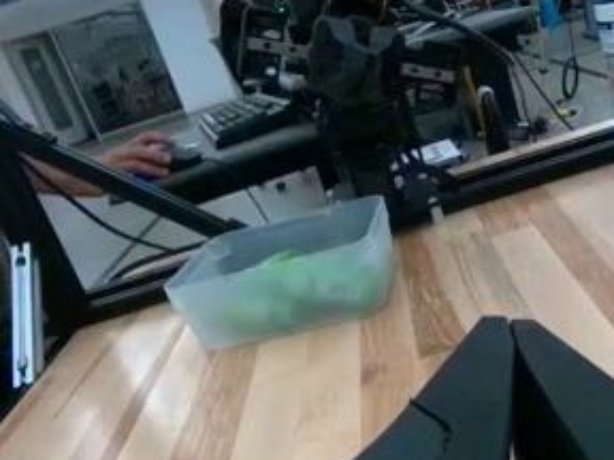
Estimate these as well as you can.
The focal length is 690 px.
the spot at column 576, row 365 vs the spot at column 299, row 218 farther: The spot at column 299, row 218
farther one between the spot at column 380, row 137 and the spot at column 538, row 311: The spot at column 380, row 137
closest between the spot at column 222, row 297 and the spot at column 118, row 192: The spot at column 222, row 297
